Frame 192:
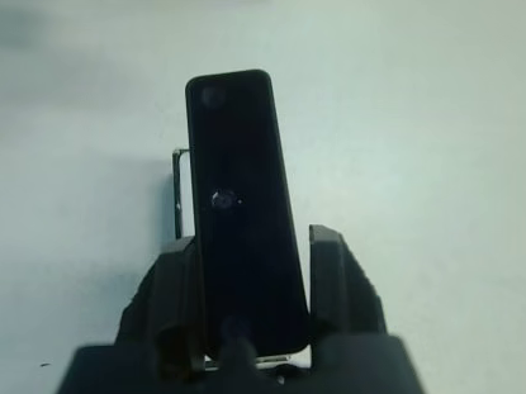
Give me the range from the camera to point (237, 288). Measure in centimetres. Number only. 9.5
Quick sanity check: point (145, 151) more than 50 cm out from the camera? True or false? false
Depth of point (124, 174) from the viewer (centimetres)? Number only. 21.2
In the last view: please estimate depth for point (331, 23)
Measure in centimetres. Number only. 29.4
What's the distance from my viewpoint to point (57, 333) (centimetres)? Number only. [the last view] 17.0
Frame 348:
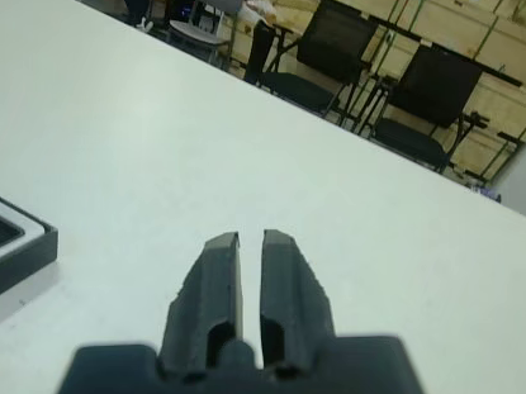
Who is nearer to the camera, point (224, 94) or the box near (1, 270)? box near (1, 270)
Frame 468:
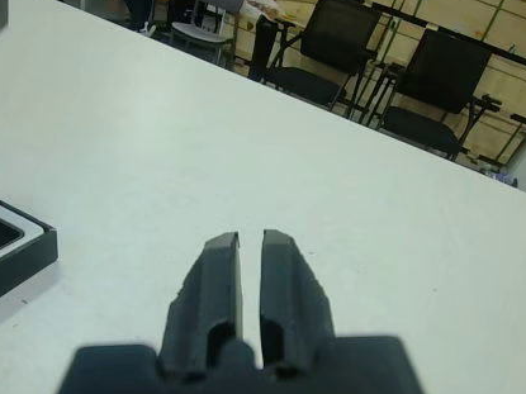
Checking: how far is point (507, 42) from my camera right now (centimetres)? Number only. 343.3
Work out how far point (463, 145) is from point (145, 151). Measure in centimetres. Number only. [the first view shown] 21.2
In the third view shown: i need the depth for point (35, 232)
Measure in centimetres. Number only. 18.8
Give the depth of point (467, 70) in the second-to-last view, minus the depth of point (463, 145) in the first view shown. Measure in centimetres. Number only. 281.4
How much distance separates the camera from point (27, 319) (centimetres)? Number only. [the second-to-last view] 16.4
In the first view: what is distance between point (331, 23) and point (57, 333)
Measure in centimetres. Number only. 27.0
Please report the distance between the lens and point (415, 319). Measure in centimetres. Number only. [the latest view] 26.0
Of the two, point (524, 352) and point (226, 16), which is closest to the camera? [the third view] point (524, 352)
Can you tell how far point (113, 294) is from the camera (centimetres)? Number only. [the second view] 19.5
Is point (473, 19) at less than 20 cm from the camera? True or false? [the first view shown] false
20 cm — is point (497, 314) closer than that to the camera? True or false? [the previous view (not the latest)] false
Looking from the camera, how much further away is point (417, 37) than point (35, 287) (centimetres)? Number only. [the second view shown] 350.4
